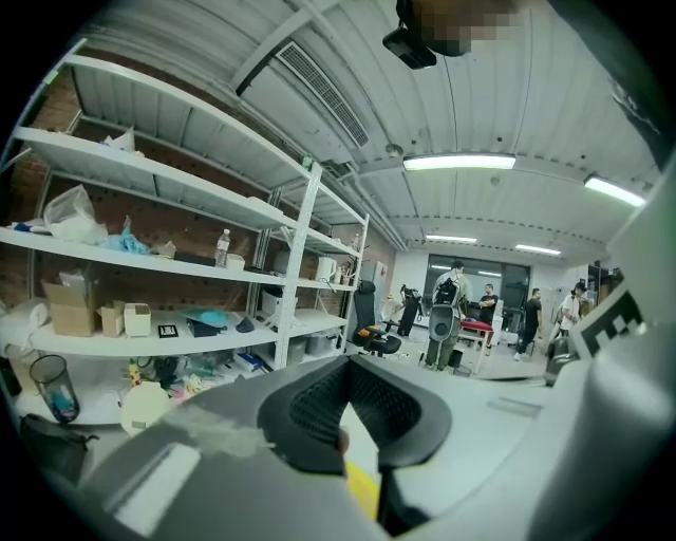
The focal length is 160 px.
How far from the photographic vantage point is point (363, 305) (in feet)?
6.206

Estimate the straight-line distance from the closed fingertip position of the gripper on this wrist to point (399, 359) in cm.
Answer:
244.8

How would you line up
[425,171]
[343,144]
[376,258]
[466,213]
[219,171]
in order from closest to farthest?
[219,171]
[343,144]
[425,171]
[466,213]
[376,258]

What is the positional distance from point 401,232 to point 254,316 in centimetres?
411.7

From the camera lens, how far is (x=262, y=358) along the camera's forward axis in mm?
1314

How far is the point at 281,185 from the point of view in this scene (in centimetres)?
131.0

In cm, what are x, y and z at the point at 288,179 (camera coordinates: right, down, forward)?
(-43.4, -79.4, 118.8)

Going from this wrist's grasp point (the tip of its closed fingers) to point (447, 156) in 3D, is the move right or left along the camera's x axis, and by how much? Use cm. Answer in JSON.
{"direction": "right", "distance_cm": 101.0}

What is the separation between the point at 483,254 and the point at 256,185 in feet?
18.029

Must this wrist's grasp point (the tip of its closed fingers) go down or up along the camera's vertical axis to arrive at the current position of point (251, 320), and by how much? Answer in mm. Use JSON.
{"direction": "down", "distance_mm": 335}

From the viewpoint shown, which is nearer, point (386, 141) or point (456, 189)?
point (386, 141)

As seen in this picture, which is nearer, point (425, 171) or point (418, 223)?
point (425, 171)

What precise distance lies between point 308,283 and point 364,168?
5.944ft

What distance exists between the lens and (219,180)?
1036mm

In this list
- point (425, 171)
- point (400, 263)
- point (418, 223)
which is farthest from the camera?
point (400, 263)

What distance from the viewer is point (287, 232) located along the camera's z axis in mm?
1246

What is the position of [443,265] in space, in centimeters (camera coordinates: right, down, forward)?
(308.0, -23.6, 431.7)

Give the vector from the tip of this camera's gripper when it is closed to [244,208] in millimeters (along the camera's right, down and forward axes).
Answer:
(-572, -435, 706)

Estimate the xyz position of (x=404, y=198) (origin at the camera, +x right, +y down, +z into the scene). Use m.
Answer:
(1.168, -1.394, 2.666)

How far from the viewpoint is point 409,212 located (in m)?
3.140

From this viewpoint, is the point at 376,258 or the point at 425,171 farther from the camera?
the point at 376,258

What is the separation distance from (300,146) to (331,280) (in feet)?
5.183

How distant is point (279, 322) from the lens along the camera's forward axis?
106.6cm

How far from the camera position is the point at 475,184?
172.0cm

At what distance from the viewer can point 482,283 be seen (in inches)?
146.60

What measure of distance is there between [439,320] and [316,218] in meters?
2.017

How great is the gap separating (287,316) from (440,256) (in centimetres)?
484.0
